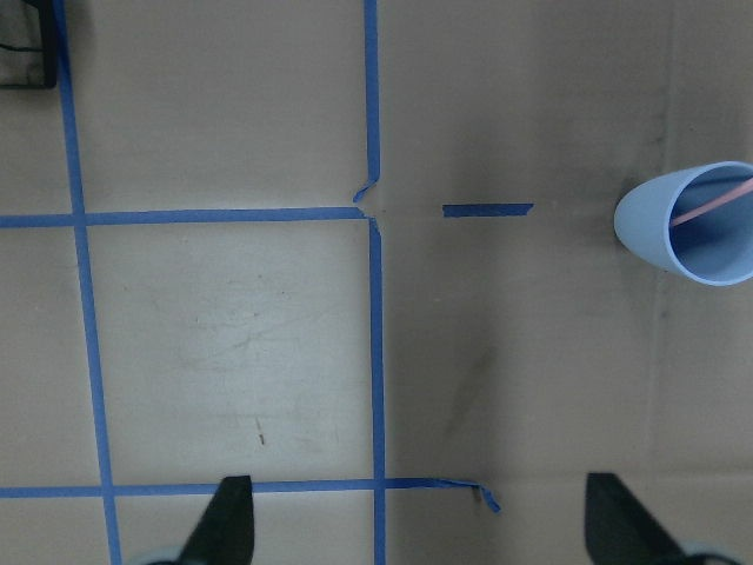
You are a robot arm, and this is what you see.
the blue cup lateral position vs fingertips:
Right 23 cm.
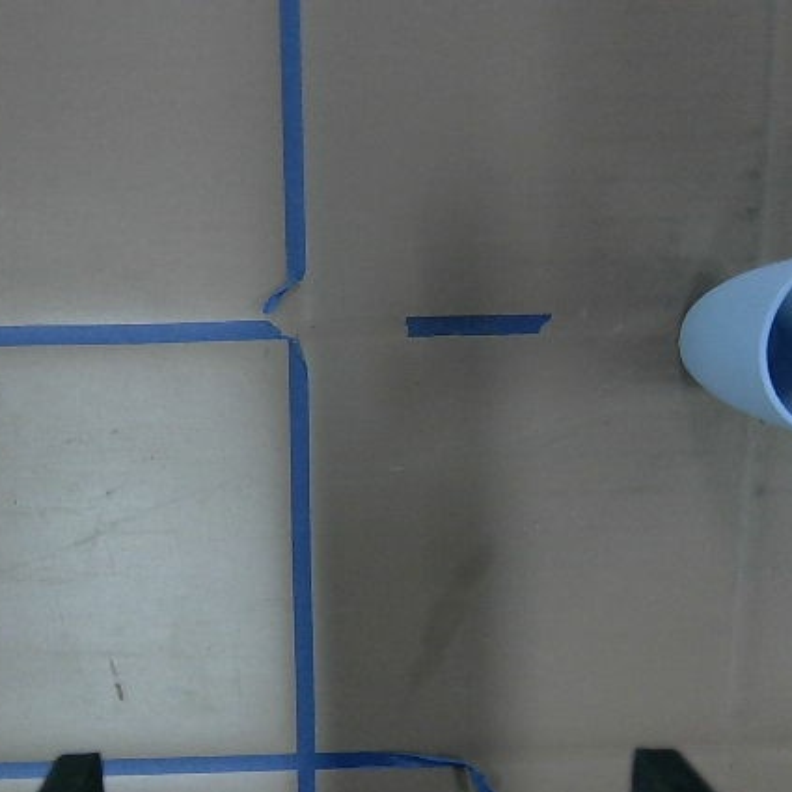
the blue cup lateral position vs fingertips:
Right 23 cm.
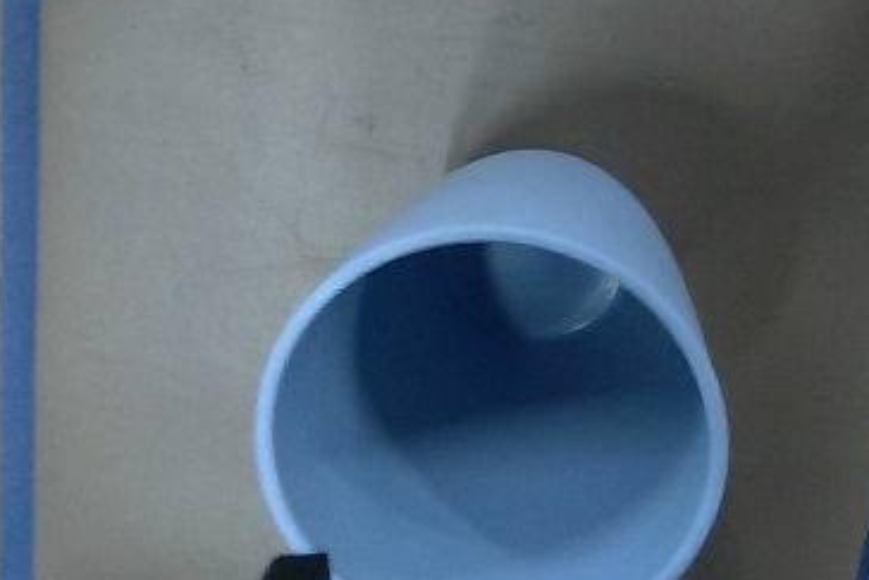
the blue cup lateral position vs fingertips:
Left 4 cm.
